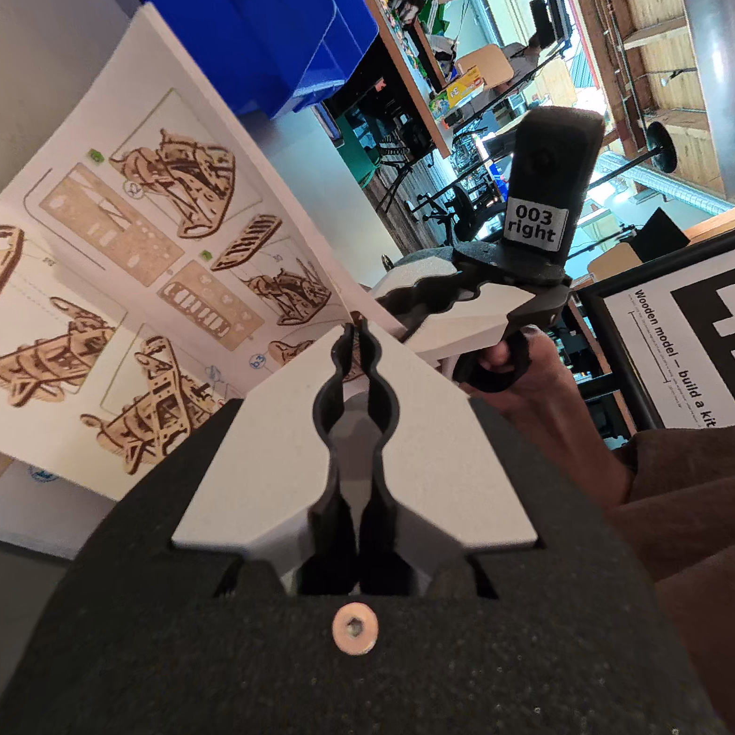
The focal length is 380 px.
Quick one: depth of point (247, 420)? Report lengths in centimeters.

8.9 centimeters

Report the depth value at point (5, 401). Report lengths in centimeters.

10.7 centimeters

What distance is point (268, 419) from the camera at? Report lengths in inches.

3.5 inches

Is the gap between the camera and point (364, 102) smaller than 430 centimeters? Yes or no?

yes

